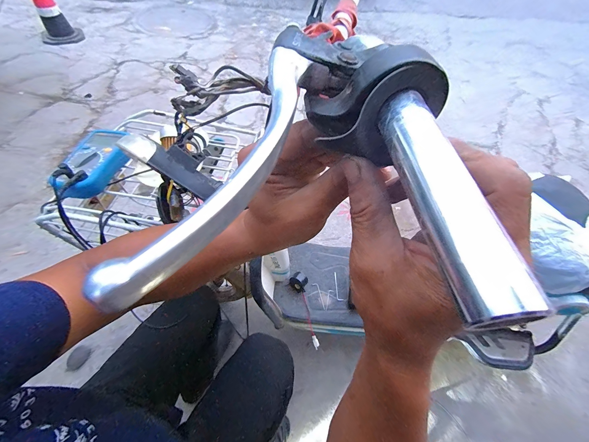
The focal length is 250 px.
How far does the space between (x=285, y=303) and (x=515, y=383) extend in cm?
95.7

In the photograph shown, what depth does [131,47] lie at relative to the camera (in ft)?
6.934

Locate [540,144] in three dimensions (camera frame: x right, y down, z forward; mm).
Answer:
(1654, -512, 1692)

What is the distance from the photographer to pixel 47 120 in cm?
148.3

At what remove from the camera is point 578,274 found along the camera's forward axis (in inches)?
16.42

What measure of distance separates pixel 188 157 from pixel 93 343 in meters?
0.919

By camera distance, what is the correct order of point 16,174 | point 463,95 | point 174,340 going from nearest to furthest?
point 174,340 < point 16,174 < point 463,95

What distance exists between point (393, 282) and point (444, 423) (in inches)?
41.50

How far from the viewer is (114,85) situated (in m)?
1.748

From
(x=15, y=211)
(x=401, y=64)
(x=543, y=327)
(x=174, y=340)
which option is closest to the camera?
(x=401, y=64)

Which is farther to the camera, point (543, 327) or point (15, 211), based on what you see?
point (15, 211)

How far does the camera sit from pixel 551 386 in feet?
3.011

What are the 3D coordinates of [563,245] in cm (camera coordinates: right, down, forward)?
(45.8, 4.1, 42.8)

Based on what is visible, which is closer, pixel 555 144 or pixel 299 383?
pixel 299 383

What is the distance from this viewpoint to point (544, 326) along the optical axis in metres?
0.721

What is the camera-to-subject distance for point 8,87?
5.730 ft

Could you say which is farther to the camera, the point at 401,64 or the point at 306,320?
the point at 306,320

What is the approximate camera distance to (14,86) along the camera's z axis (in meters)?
1.770

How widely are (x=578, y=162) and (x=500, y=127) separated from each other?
48.7 centimetres

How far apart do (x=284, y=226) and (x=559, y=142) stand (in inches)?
95.03

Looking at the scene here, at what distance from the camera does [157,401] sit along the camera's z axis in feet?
1.642

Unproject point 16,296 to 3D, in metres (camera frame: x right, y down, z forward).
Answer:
(-0.242, 0.066, 0.220)

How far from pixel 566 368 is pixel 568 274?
0.866m
